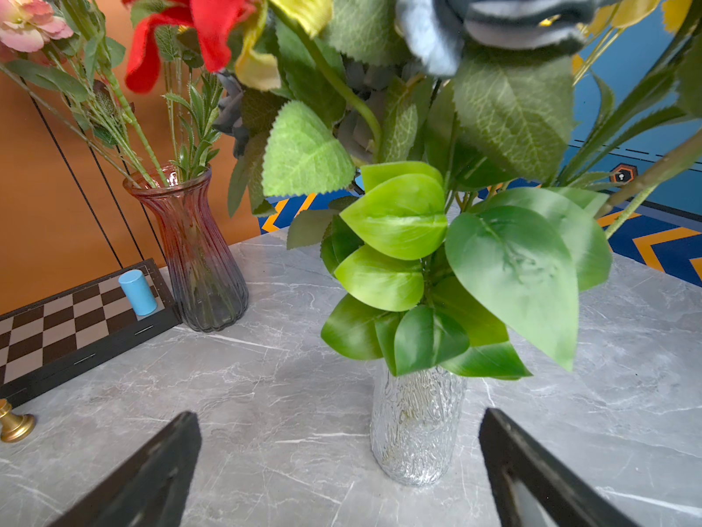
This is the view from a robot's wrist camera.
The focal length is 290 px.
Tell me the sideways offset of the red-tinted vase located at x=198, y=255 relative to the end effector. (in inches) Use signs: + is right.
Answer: -7.5
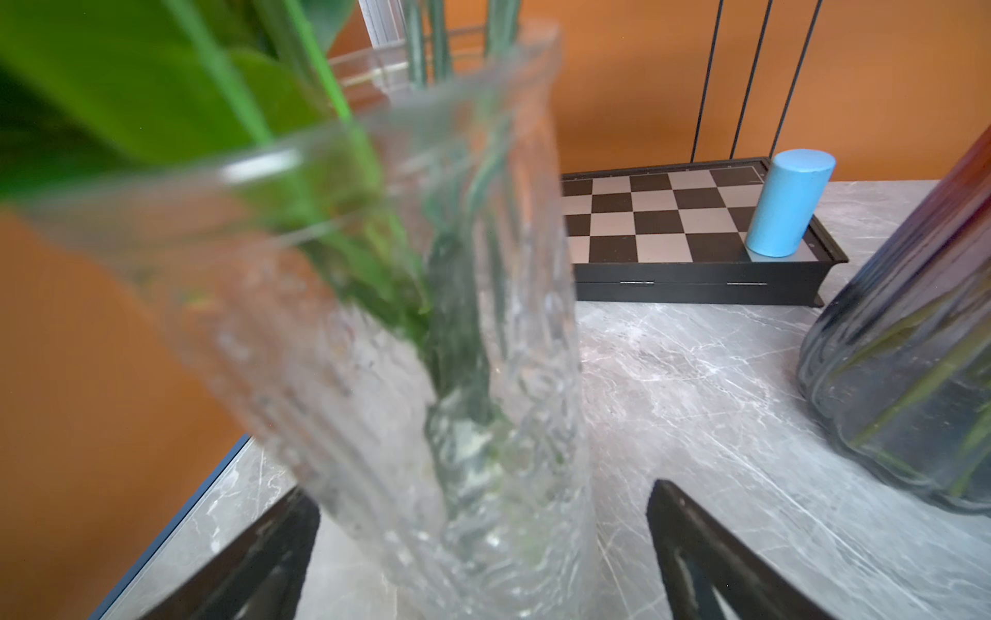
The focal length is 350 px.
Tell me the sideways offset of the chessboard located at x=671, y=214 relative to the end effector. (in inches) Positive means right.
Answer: 6.2
